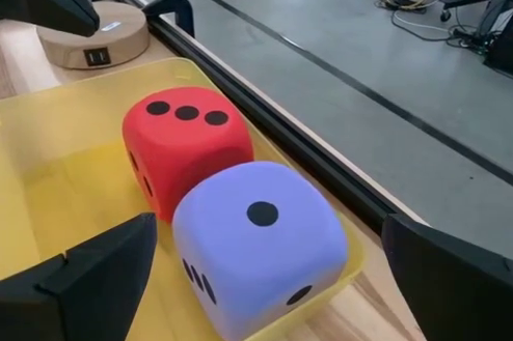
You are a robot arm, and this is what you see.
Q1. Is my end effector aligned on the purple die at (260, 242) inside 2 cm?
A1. no

